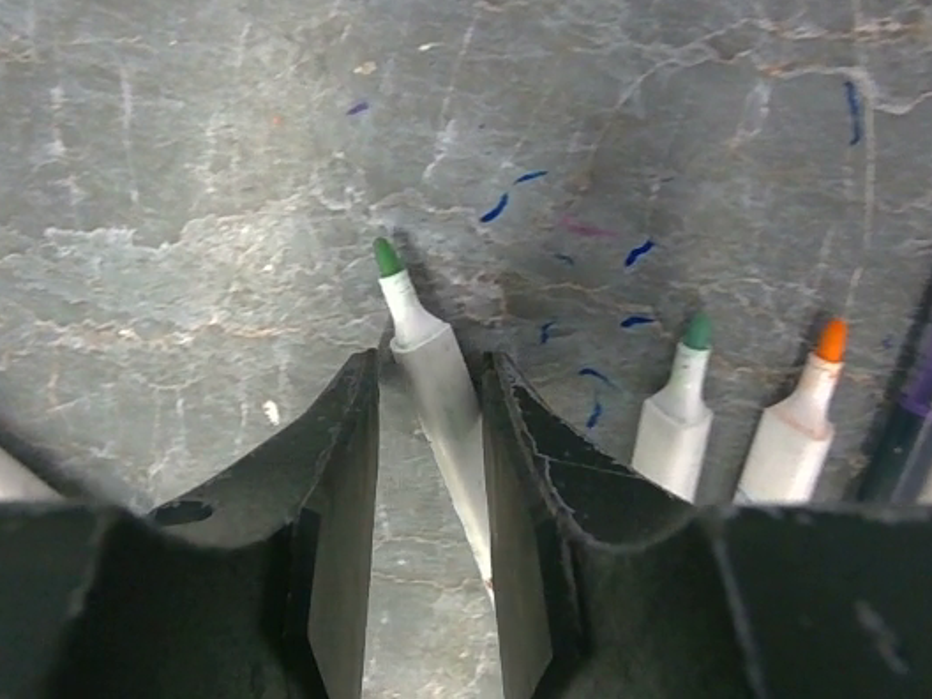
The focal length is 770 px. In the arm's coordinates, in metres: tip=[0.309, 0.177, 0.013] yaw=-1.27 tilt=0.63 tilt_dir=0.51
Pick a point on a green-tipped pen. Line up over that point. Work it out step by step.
Green-tipped pen: pixel (699, 330)
Where the gripper would land: (431, 366)
Offset right in the image: about 0.050 m
Offset up in the image: about 0.010 m
Image right, in the arm's axes = (cos(yaw), sin(yaw)) = (cos(-1.27), sin(-1.27)) = (0.296, -0.955)
Image up, in the arm's axes = (-sin(yaw), cos(yaw)) = (0.955, 0.296)
Move = offset right * image right + offset up * image up = 0.050 * (0.296, -0.955) + 0.010 * (0.955, 0.296) = (0.024, -0.045) m
Target = tip + move = (0.309, 0.177) + (0.024, -0.045) = (0.333, 0.132) m
Length of the move = sqrt(0.024^2 + (-0.045)^2) = 0.051 m
Lined up before the move (within 0.02 m)? 0.051 >= 0.02, so no
